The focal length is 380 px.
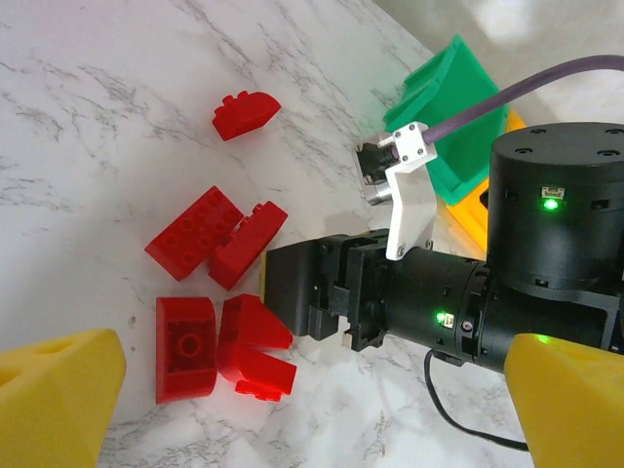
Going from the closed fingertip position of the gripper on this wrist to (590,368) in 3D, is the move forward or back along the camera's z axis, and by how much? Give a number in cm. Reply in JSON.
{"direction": "back", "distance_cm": 2.0}

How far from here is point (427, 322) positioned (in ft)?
0.660

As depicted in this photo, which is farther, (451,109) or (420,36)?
(420,36)

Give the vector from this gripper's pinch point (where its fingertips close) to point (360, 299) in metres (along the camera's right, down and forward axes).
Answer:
(0.025, 0.006, 0.108)

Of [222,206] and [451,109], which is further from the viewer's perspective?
[451,109]

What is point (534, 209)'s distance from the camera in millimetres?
144

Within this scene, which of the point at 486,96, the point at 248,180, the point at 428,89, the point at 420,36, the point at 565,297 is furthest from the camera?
the point at 420,36

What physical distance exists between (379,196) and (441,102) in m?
0.372

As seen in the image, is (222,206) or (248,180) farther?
(248,180)

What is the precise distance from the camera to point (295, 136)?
364 mm

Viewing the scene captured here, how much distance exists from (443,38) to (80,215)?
1.918 ft

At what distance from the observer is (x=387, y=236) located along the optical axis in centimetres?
24.5

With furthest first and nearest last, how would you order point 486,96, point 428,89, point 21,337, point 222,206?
point 486,96
point 428,89
point 222,206
point 21,337

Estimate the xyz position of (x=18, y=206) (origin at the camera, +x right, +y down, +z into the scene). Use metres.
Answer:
(-0.168, -0.015, 0.217)

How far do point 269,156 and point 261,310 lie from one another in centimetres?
14.6

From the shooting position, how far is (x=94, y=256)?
232 mm

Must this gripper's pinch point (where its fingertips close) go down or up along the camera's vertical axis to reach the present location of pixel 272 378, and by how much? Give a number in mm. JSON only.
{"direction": "down", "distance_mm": 63}

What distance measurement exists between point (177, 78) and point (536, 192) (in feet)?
0.901

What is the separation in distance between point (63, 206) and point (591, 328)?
0.931 feet

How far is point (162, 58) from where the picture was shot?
0.302 m

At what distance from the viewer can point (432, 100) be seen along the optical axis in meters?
0.532

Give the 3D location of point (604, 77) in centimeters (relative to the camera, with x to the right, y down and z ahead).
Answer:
(49.2, -25.9, 63.2)

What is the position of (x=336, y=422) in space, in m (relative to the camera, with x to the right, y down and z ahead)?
(0.020, 0.149, 0.297)

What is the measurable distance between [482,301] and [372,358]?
0.174 m

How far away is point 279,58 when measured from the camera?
38.4 centimetres

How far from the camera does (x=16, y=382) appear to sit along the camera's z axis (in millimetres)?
66

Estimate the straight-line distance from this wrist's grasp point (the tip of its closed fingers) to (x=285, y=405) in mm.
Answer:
206
